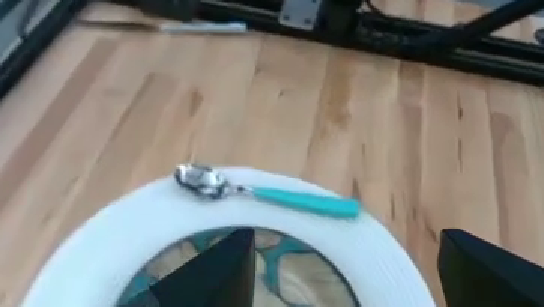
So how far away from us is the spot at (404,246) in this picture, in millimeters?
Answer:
491 millimeters, roughly.
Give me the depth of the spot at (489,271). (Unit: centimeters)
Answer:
7.9 centimeters, roughly.
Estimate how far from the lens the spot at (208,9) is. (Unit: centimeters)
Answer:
The spot at (208,9) sits about 71.8 centimeters away.
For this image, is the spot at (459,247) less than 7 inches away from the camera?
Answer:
yes
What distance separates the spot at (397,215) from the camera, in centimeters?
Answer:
Depth: 51.7 centimeters.
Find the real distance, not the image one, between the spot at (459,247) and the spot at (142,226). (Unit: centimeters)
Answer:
Estimated: 43.3 centimeters.
